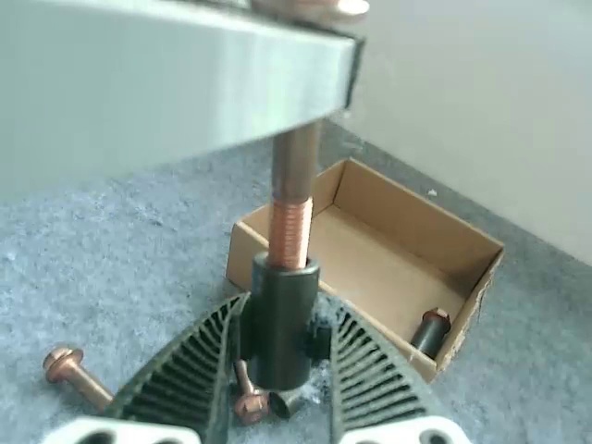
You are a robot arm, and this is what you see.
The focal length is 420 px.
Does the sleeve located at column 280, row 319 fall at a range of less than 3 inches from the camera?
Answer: no
